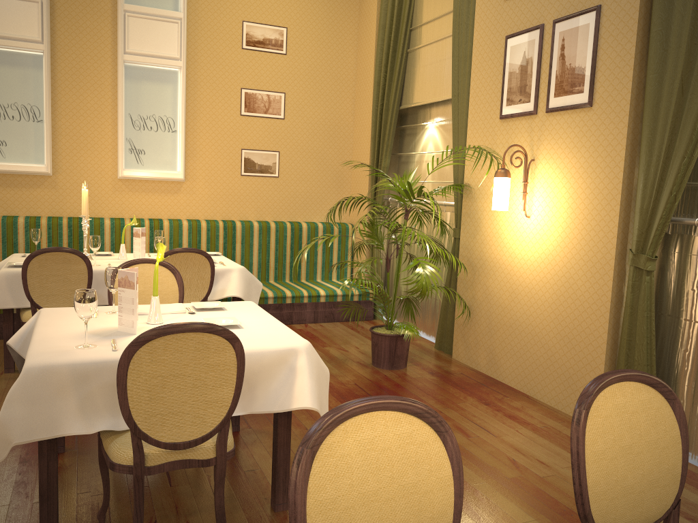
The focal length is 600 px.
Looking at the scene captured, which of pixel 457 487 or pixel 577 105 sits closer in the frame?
pixel 457 487

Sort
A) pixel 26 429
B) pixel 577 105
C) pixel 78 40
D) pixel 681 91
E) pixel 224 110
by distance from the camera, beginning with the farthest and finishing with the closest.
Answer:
pixel 224 110 > pixel 78 40 > pixel 577 105 > pixel 681 91 > pixel 26 429

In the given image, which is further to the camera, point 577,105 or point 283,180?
point 283,180

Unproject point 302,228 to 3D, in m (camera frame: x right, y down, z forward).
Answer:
(-0.53, -0.38, 6.87)

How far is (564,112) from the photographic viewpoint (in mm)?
4032

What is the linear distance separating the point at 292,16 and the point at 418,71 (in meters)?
1.70

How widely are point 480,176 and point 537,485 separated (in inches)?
102

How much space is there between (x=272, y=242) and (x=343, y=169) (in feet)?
4.15

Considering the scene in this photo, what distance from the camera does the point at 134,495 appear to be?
7.02 feet

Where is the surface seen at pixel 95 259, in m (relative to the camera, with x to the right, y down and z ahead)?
(-2.10, -0.02, 5.02)

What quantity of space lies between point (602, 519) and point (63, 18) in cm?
621

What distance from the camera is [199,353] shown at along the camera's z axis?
6.90 ft

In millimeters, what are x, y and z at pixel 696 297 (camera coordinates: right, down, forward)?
(1942, 204, 3374)

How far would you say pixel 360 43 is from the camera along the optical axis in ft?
22.9

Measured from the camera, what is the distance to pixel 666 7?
336 cm

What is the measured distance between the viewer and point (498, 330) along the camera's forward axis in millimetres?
4692

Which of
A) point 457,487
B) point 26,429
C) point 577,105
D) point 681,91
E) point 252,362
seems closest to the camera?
point 457,487

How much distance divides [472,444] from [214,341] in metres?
1.96

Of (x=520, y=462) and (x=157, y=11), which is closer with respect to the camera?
(x=520, y=462)

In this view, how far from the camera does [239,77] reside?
6.56 metres

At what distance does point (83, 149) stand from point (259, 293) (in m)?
2.53

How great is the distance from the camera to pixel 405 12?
614cm

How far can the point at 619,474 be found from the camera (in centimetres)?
162
